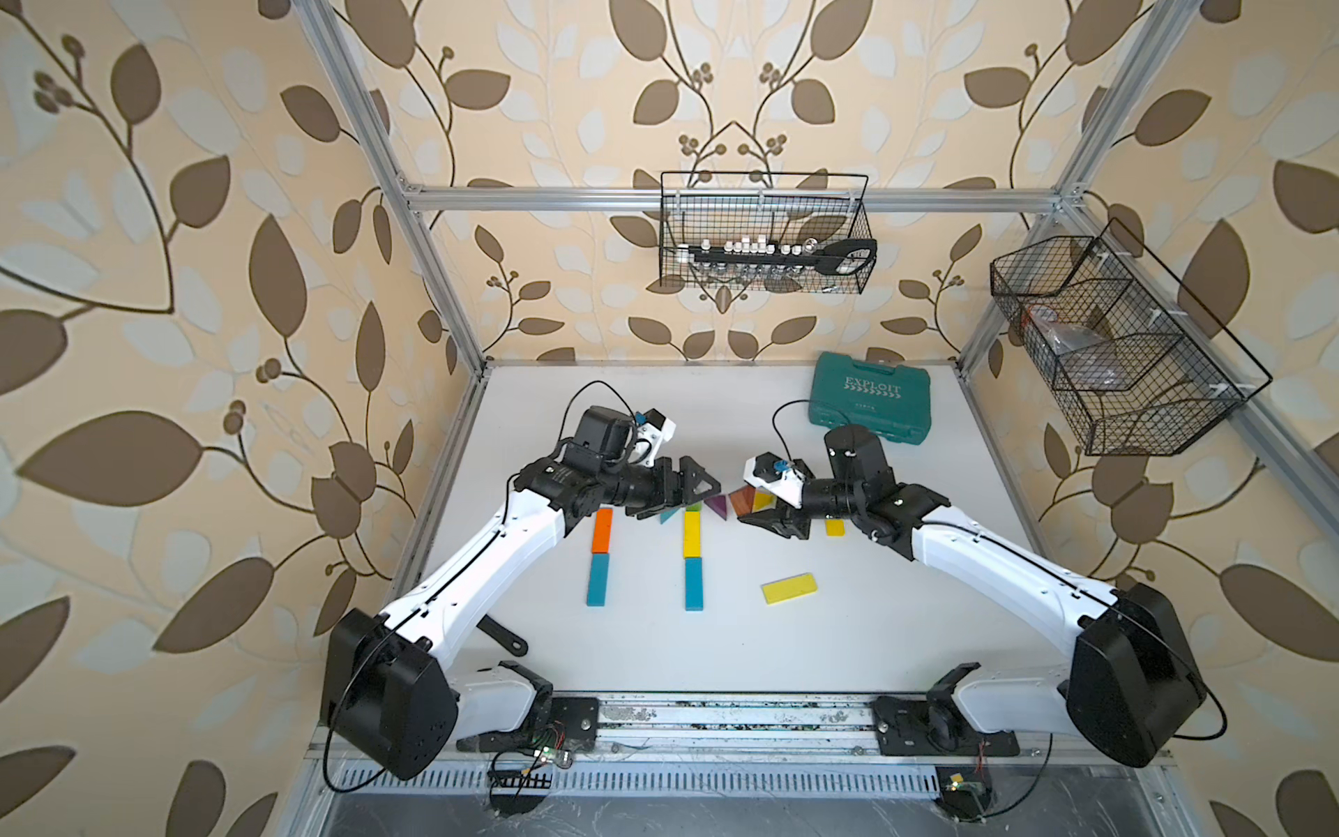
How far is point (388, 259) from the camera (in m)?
0.93
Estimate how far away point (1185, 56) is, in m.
0.74
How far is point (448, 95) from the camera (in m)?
0.82
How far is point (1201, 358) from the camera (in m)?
0.66
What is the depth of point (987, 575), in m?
0.51
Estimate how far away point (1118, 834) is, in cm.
67.5
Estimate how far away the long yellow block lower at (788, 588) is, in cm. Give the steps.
Endpoints: (762, 595), (815, 581)
Real span ~ 9.6 cm
Span in pixels = sqrt((815 - 762)**2 + (595 - 581)**2) = 55 px
Focal length ~ 510 px
Depth = focal length * real span / span in pixels = 510 * 9.6 / 55 = 89.0 cm
